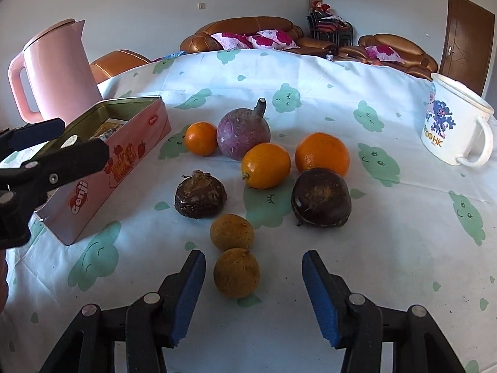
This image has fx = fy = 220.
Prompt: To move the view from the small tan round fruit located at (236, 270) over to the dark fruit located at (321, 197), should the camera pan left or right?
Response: Right

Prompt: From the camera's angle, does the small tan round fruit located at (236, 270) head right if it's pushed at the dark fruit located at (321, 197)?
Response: Yes

